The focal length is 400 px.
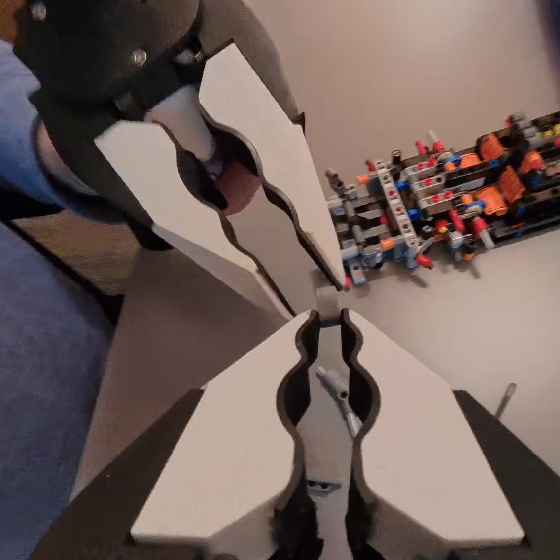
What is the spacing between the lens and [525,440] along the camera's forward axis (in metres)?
0.209

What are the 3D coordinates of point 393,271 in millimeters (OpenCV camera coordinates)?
(88, -3, 297)

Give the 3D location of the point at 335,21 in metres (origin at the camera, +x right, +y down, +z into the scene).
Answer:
(0.068, -0.269, 0.487)

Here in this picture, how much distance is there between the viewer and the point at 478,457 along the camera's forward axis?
0.068 metres

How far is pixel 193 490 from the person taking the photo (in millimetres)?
67

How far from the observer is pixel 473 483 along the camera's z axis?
2.45 inches

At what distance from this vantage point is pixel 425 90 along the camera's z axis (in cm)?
39.4

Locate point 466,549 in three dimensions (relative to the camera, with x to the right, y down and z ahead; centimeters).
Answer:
(2.9, 4.2, 5.2)

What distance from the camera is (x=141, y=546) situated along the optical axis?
0.059 meters

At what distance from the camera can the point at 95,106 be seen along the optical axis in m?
0.180

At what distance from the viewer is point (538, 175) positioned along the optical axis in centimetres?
26.0

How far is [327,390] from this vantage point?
26.0 centimetres

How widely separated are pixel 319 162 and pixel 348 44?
0.164 meters
